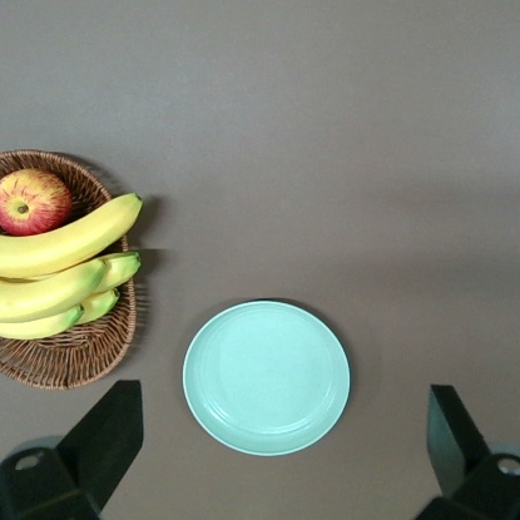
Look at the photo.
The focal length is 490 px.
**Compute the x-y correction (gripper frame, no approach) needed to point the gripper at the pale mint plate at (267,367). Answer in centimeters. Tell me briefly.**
Shift 5.1 centimeters left and 14.6 centimeters down.

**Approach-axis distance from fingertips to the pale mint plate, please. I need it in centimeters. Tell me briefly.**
Roughly 42.0 centimeters ahead of the tips.

